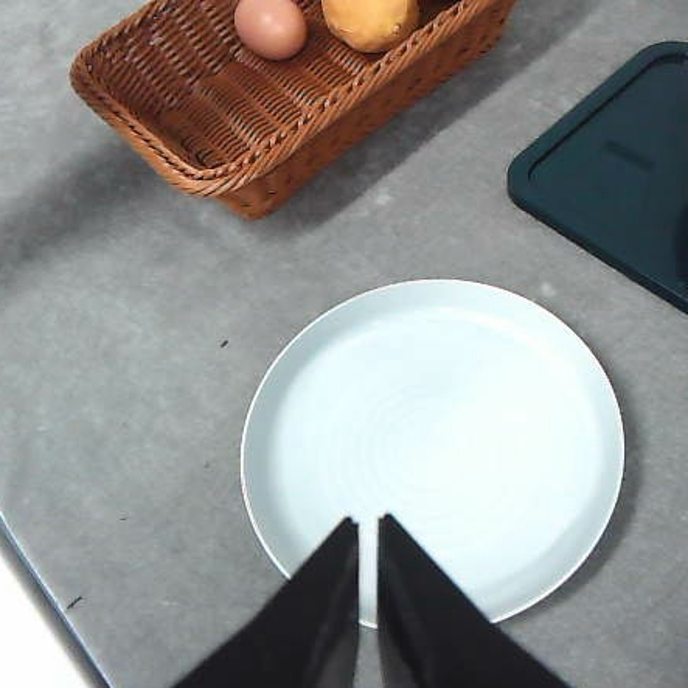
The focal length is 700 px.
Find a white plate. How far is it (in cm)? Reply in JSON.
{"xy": [443, 404], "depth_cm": 36.4}
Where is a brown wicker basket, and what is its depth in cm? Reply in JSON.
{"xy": [236, 128], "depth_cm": 49.3}
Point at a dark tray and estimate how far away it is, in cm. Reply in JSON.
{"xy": [612, 177], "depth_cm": 41.6}
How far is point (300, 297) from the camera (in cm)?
42.0
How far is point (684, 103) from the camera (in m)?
0.434
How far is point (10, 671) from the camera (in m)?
0.341
